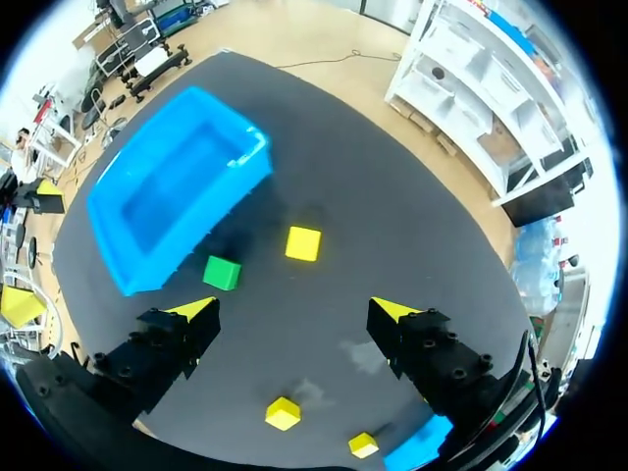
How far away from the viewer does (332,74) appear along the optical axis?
1201 millimetres

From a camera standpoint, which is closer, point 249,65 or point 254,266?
point 254,266

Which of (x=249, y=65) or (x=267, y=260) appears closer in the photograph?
(x=267, y=260)

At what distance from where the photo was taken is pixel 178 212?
239mm

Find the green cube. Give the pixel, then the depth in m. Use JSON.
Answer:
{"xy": [223, 274], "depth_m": 0.202}

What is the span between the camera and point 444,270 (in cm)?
22.6

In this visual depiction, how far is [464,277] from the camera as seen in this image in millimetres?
223

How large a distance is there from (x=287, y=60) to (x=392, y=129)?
3.299ft

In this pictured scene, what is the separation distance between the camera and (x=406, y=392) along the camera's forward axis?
7.48 inches

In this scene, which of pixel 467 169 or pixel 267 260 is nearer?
pixel 267 260

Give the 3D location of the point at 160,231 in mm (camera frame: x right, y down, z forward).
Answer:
(-191, 2, 234)

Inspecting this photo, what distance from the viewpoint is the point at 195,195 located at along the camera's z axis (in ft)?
0.799

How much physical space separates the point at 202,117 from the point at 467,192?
1.459 m

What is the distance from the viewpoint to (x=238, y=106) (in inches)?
10.93

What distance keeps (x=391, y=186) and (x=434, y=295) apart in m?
0.155

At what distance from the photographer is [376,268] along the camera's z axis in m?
0.228

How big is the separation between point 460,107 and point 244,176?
132.9 centimetres

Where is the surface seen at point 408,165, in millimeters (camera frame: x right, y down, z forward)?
(151, -91, 256)

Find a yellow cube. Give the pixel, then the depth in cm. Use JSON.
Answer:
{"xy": [302, 243], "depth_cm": 20.5}
